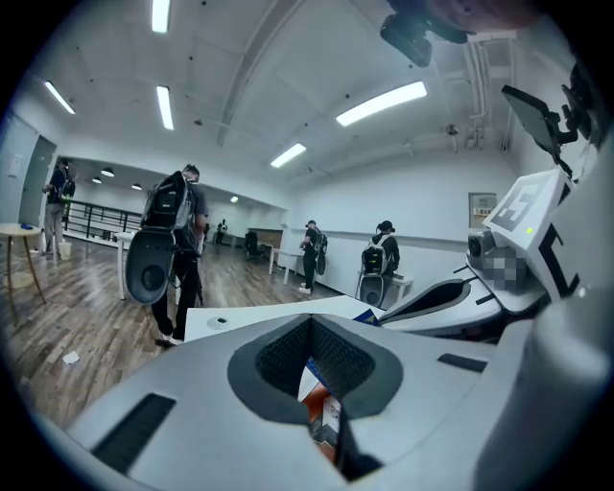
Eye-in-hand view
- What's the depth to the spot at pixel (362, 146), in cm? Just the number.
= 263.9
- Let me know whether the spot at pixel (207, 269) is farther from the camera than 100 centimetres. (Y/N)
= Y.
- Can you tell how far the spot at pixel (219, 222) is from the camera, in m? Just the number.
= 4.807
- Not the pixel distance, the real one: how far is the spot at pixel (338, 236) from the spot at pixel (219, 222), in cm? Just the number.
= 427.8
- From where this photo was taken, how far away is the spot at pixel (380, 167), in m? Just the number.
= 2.675
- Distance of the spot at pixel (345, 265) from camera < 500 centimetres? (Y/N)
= Y.
